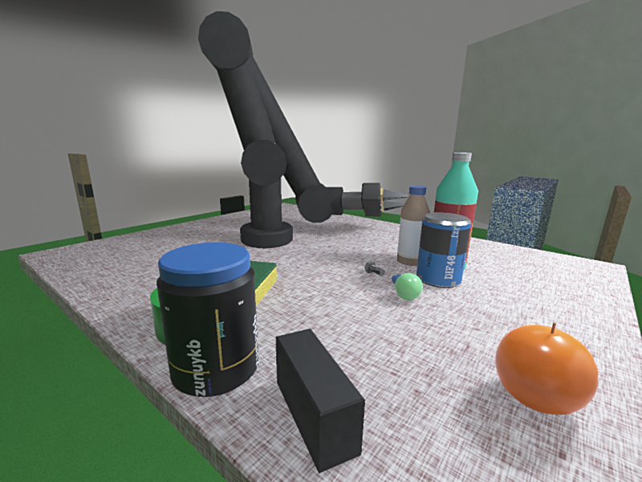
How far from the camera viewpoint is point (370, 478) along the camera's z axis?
0.768 feet

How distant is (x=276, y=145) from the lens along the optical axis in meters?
0.654

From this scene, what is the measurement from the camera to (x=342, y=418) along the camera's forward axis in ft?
0.753

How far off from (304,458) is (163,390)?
152 millimetres

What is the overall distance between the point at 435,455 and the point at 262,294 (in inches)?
11.93

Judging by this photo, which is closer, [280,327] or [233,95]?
[280,327]

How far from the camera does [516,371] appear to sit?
28.1 cm

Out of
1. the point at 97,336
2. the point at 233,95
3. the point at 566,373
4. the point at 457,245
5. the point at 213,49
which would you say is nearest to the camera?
the point at 566,373

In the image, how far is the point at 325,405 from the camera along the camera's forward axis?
22.7cm

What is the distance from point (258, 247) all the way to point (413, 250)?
0.318 meters

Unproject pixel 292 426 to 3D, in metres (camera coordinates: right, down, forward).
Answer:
(-0.024, 0.154, 0.275)

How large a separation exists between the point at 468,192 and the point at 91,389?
1.873 metres

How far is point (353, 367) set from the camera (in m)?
0.346

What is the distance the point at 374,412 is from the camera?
0.952 feet

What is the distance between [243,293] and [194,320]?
1.77 inches

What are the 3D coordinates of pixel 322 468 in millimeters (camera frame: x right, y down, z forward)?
(1, 162, 235)

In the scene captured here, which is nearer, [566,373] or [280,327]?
[566,373]

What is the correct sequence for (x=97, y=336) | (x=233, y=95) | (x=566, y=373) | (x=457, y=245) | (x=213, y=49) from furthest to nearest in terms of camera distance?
(x=233, y=95), (x=213, y=49), (x=457, y=245), (x=97, y=336), (x=566, y=373)

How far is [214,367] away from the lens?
0.951 ft

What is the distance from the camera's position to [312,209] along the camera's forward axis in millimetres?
785

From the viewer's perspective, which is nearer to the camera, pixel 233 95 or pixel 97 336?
pixel 97 336

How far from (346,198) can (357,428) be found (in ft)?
1.971

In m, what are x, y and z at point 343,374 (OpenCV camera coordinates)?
(0.018, 0.104, 0.256)
